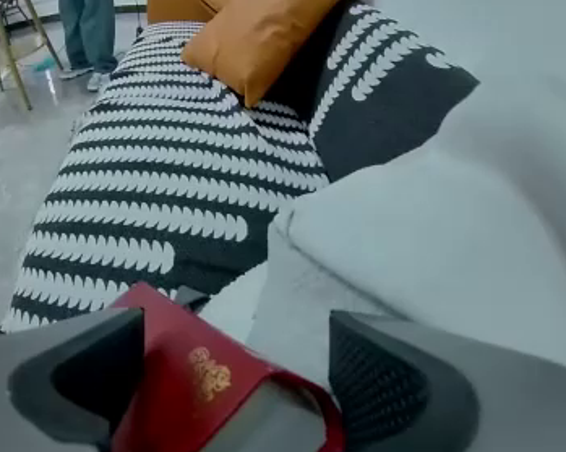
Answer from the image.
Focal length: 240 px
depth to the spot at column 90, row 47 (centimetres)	82
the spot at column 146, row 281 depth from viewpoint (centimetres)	29
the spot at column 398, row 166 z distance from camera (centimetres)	16
